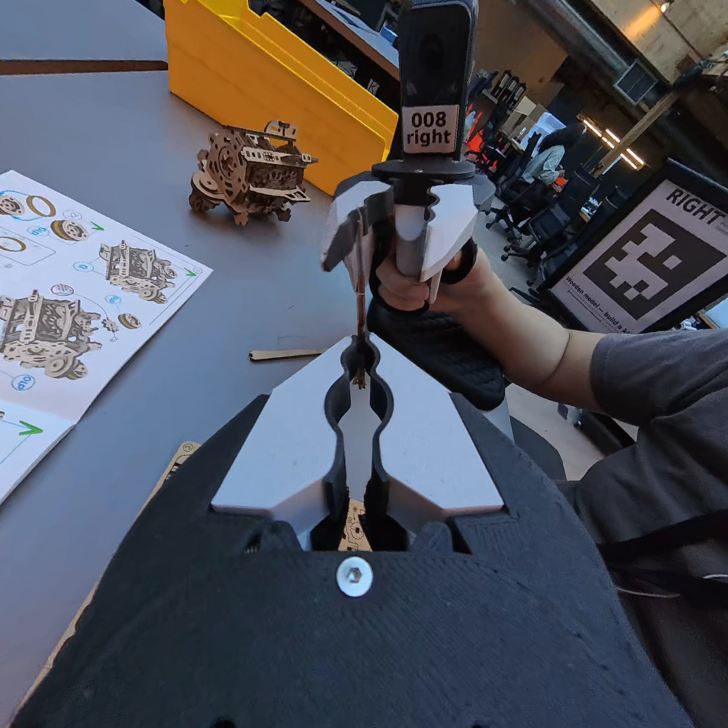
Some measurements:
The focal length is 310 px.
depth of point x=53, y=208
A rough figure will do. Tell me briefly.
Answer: Point x=53, y=208 is at a depth of 0.22 metres.
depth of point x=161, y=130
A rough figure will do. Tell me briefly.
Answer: Point x=161, y=130 is at a depth of 0.34 metres.
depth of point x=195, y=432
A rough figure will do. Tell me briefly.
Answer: Point x=195, y=432 is at a depth of 0.18 metres.
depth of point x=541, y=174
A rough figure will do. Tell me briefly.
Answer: Point x=541, y=174 is at a depth of 3.44 metres.
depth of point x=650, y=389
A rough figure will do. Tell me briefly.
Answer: Point x=650, y=389 is at a depth of 0.32 metres.
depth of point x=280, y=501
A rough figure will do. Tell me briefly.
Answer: Point x=280, y=501 is at a depth of 0.07 metres.
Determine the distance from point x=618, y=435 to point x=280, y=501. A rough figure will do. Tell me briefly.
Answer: A straight line from point x=618, y=435 to point x=280, y=501 would be 2.49 metres long.
